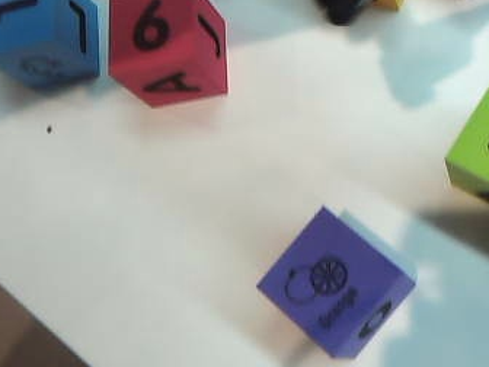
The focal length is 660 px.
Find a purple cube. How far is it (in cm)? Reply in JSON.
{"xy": [336, 283], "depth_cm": 31.5}
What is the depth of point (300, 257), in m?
0.322
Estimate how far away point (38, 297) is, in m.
0.418
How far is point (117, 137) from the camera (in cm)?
42.9
